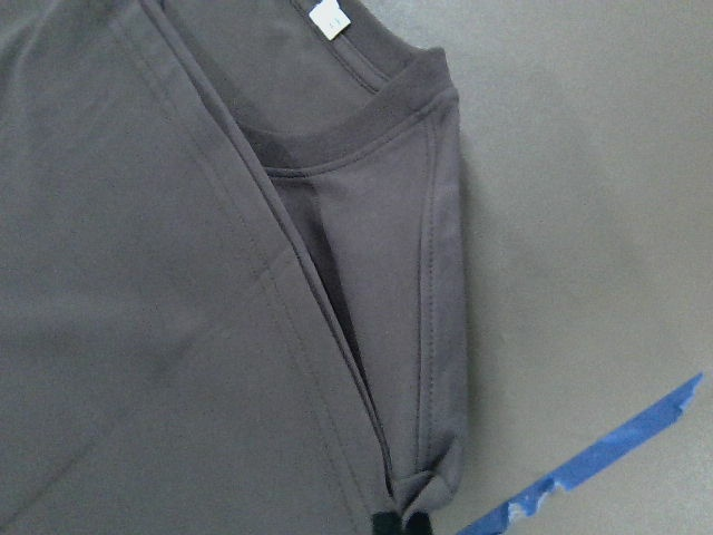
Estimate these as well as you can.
camera range to pixel 178,407: 9.5 inches.
depth at pixel 355,405: 8.2 inches.
pixel 215,445 depth: 9.2 inches.
